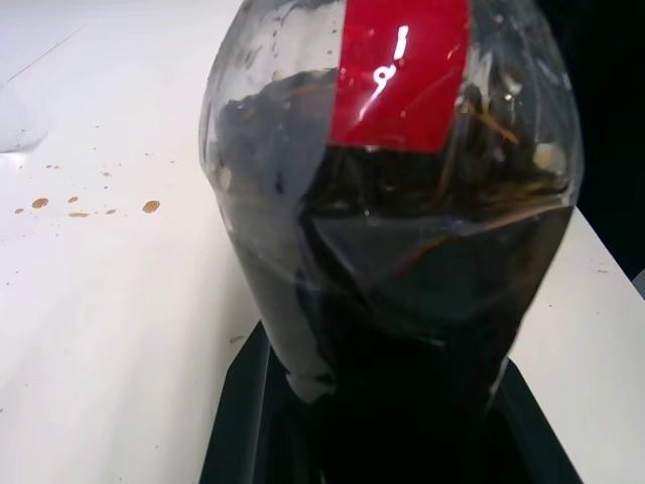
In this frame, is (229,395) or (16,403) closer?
(229,395)

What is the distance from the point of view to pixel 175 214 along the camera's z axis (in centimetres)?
21.8

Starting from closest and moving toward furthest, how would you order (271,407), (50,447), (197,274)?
1. (271,407)
2. (50,447)
3. (197,274)

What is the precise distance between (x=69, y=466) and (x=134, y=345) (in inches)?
1.82

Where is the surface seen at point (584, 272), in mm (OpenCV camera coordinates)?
(125, 14, 189)

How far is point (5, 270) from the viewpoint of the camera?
0.640ft

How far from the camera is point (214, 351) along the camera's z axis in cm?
16.1

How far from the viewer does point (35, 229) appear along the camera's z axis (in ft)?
0.707

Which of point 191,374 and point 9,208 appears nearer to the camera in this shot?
point 191,374

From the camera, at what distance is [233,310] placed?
0.174 m

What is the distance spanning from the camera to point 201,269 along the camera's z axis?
190 millimetres

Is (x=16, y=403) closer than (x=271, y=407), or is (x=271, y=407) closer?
(x=271, y=407)

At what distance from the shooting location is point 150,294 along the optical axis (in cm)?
18.1

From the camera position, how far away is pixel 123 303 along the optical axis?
17.8 cm

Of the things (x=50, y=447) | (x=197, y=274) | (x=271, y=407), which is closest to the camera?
(x=271, y=407)

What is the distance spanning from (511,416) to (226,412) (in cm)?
4.7

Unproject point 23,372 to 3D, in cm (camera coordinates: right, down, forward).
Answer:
(-12.0, 5.2, 15.6)

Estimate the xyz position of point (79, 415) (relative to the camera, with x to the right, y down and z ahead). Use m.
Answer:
(-0.090, 0.064, 0.144)

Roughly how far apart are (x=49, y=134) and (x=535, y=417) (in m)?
0.341

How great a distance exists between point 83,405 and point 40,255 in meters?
0.095

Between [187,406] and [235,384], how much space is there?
0.312ft

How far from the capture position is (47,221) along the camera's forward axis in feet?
0.721
